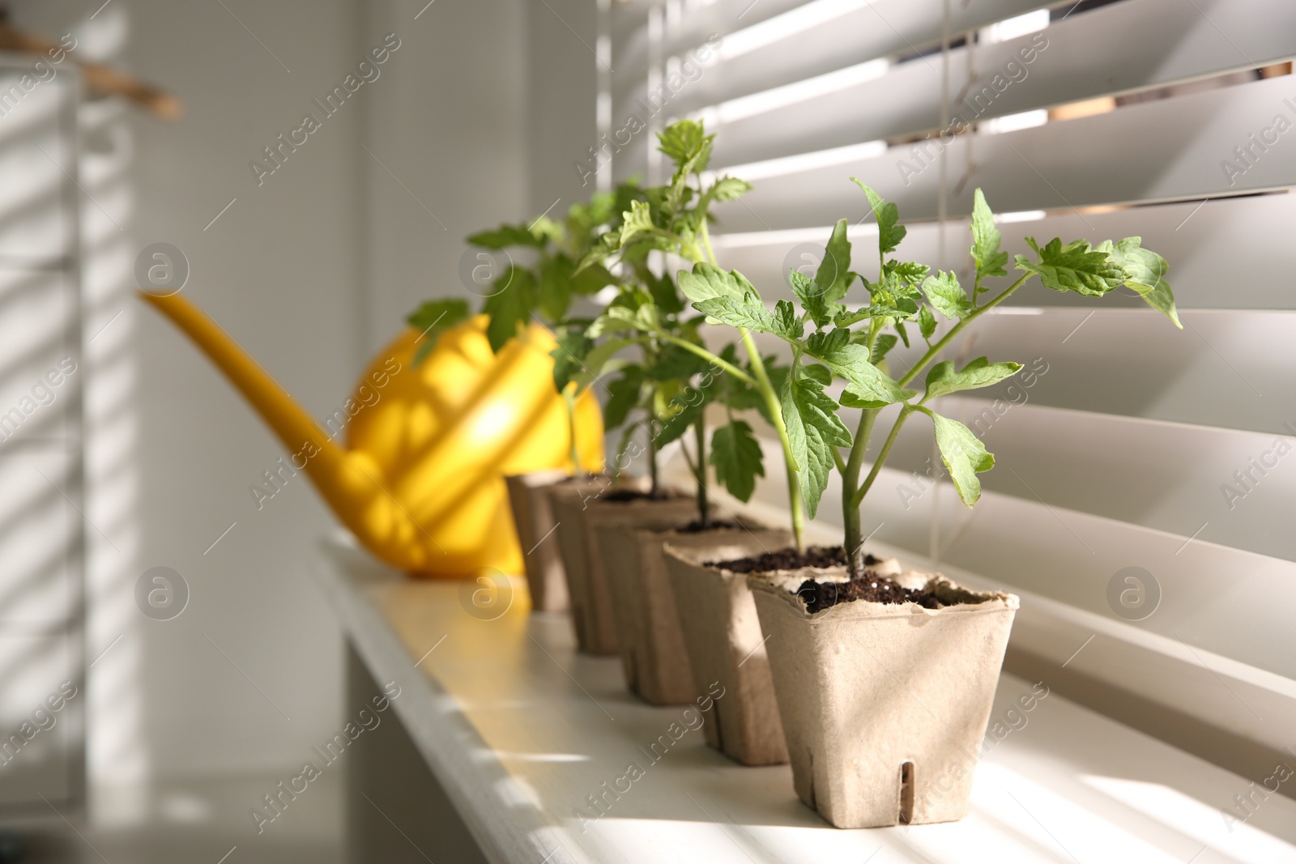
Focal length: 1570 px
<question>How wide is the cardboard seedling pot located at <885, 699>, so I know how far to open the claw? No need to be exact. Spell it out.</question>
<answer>seven centimetres</answer>
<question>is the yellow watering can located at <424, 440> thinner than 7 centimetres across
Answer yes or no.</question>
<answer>no</answer>
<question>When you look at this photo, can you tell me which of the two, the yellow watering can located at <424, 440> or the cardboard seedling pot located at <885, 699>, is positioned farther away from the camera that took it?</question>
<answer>the yellow watering can</answer>
